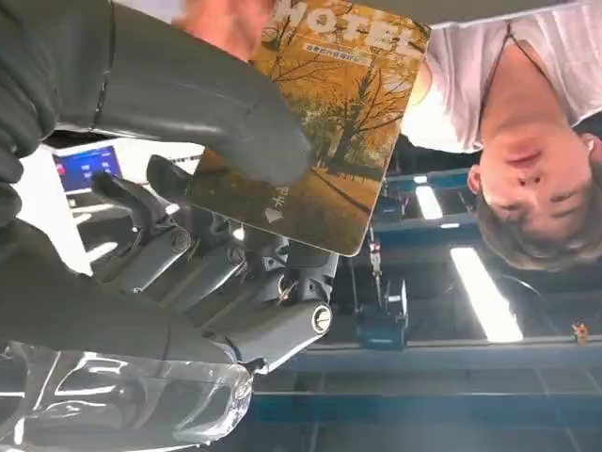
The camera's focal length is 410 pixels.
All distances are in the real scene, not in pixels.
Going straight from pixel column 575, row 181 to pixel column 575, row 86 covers 6.0 inches.
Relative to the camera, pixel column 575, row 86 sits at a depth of 21.7 inches.
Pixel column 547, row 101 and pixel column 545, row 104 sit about 0.4 inches from each other.
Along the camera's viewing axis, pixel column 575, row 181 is 19.5 inches out.
